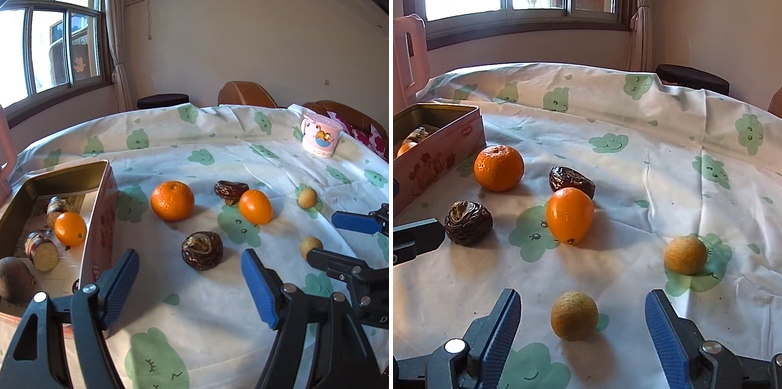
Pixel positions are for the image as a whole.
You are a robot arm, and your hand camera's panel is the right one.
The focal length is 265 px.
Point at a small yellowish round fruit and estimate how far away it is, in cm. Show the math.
Pixel: (574, 314)
Opposite edges: (550, 316), (599, 316)
Size in pixels = 599 - 550 = 49 px
Actual size: about 2.5 cm
Distance from the camera = focal length * actual size / size in pixels = 265 * 2.5 / 49 = 13.5 cm
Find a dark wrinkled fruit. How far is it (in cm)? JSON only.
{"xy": [468, 223], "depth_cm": 17.4}
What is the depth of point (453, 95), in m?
0.41
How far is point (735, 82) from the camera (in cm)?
176.5
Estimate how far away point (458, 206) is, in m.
0.18
